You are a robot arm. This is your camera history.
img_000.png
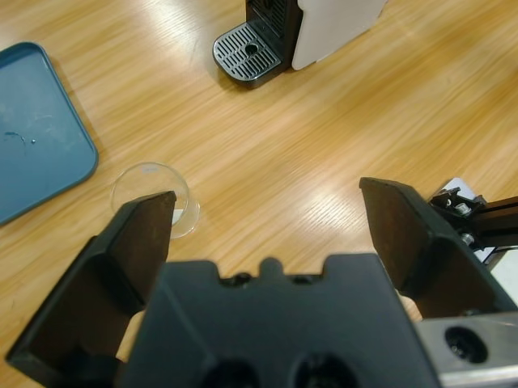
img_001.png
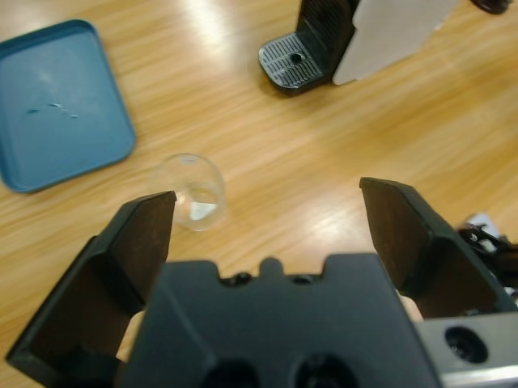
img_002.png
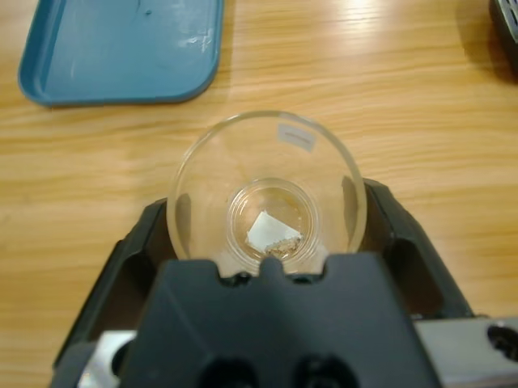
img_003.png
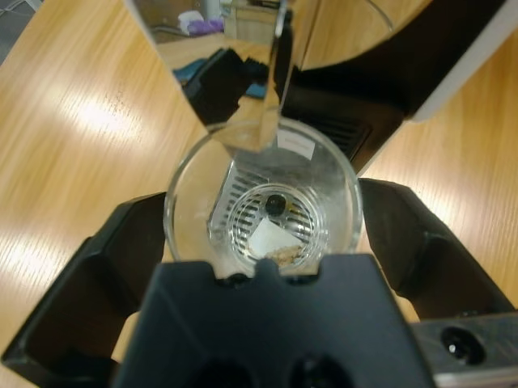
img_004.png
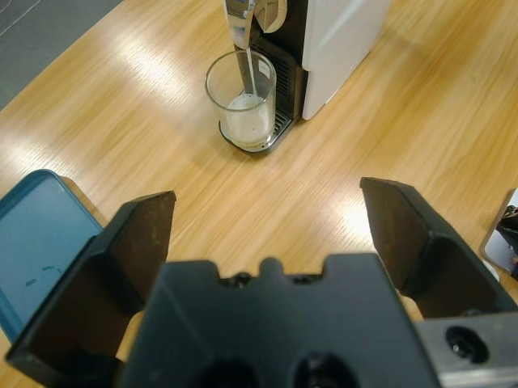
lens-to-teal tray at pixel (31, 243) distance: 31.7 centimetres
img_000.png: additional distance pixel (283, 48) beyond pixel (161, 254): 21.7 centimetres
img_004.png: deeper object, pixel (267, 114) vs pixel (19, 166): Pixel (19, 166)
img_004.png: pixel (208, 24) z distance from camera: 39.4 centimetres
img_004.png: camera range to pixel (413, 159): 32.4 centimetres
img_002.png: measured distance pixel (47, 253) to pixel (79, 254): 2.6 centimetres
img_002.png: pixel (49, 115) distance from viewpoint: 19.6 centimetres
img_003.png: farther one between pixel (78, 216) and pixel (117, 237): Pixel (78, 216)
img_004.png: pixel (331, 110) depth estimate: 34.8 centimetres
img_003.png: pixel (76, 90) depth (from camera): 23.8 centimetres
